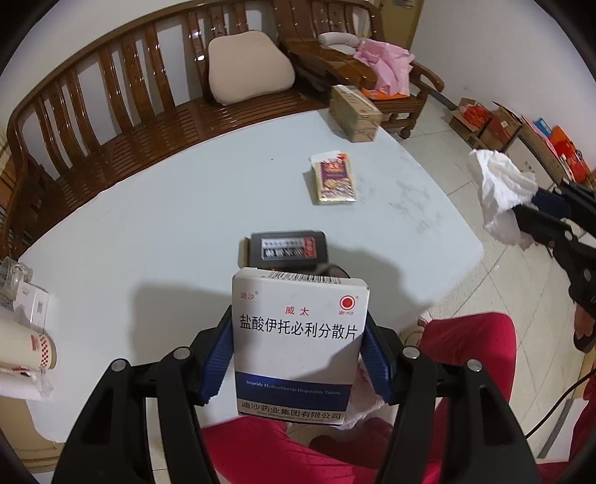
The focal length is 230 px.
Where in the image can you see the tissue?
[499, 182]

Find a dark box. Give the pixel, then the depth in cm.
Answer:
(288, 249), 28.5 cm

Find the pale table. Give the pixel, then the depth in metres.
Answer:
(148, 223), 0.324 metres

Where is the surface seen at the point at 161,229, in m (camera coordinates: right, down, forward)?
(-0.215, -0.034, 0.320)

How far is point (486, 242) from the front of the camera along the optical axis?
0.962 meters

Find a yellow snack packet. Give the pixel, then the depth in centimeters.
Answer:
(335, 178), 33.7 centimeters

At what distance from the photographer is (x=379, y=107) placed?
0.887 meters

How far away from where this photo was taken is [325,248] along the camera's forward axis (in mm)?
289

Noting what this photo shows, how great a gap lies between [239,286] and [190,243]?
255 mm

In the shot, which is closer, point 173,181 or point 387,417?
point 173,181

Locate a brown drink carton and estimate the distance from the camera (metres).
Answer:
(354, 111), 0.364 metres

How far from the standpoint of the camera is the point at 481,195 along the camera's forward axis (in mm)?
82

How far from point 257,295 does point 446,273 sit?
1.098 ft

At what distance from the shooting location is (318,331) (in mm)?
93

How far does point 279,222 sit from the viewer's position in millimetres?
333

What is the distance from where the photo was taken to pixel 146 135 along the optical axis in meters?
0.790

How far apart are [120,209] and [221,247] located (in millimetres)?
237

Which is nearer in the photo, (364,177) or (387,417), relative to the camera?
(364,177)

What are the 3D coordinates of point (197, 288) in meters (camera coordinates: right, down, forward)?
(-0.132, 0.051, 0.285)

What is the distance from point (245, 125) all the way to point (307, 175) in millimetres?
602

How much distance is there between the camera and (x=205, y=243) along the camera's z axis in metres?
0.314

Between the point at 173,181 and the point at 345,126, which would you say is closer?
the point at 173,181
